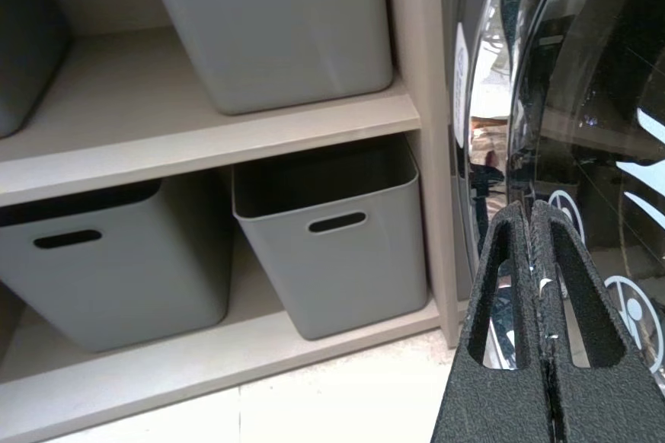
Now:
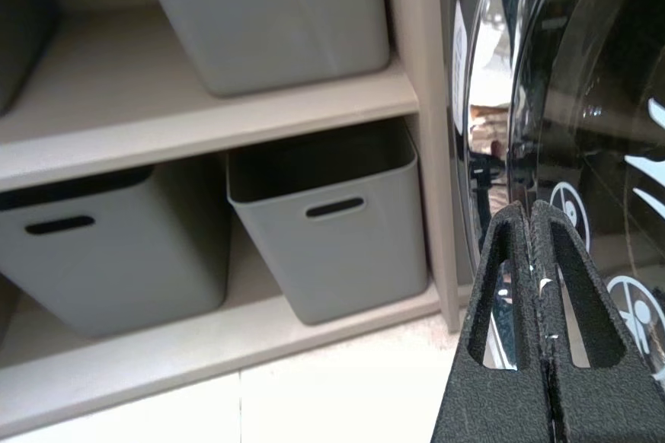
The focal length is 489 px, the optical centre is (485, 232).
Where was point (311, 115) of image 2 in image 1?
[316, 132]
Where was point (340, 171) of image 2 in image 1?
[343, 188]
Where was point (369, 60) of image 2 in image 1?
[372, 80]
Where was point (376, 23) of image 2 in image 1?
[380, 44]
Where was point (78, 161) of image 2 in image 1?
[90, 176]
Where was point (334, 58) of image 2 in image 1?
[338, 78]
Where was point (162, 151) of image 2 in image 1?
[171, 167]
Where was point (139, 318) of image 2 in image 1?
[141, 333]
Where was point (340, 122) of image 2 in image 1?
[344, 139]
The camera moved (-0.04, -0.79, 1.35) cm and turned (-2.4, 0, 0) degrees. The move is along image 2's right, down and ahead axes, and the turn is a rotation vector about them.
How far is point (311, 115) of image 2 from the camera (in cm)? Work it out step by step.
In image 1: (316, 132)
Lens distortion: small
Corrected for the turn = (316, 132) rotated by (2.4, 0, 0) degrees = (314, 110)
Shift in y = 110 − 115 = -5 px, too small to triangulate
Depth ≈ 59.3 cm
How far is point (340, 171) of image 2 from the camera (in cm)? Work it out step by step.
In image 1: (343, 188)
Lens distortion: small
Corrected for the turn = (343, 188) rotated by (2.4, 0, 0) degrees = (342, 167)
Shift in y = 167 − 171 = -4 px, too small to triangulate
Depth ≈ 88.6 cm
